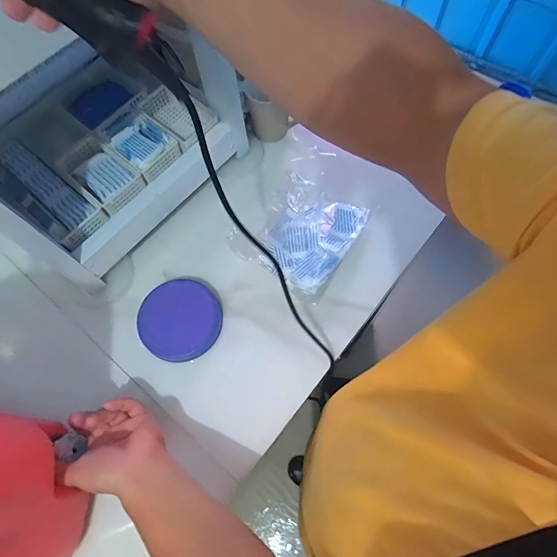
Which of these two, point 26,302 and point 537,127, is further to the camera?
point 26,302

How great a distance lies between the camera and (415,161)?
0.977 feet

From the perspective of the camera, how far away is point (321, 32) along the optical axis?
0.247m

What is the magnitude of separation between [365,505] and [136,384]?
34.7cm

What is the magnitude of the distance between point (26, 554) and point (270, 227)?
18.49 inches

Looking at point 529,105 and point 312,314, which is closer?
point 529,105

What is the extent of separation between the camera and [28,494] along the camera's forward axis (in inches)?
14.11

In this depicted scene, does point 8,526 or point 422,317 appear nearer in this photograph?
point 8,526

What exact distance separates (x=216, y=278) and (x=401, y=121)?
37.1 centimetres

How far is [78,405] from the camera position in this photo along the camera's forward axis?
20.45 inches

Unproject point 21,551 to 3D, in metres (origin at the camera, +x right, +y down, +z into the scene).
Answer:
(-0.240, 0.255, 0.351)

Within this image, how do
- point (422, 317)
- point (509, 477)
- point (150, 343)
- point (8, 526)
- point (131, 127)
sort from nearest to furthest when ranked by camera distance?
point (509, 477) < point (8, 526) < point (150, 343) < point (131, 127) < point (422, 317)

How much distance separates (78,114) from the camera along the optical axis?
60.5cm

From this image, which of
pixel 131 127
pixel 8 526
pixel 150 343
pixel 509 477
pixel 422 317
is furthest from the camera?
pixel 422 317

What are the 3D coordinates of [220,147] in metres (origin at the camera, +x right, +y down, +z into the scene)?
(-0.094, -0.212, 0.607)

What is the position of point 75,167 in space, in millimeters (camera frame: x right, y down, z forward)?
(-313, -172, 578)

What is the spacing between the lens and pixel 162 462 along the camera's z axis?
404 millimetres

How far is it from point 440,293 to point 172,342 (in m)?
0.913

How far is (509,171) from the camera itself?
250 millimetres

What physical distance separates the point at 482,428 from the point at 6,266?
0.695 metres

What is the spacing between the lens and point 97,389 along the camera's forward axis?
52.7 cm

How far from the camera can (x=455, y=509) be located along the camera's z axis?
25.7 centimetres

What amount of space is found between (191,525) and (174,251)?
374 mm
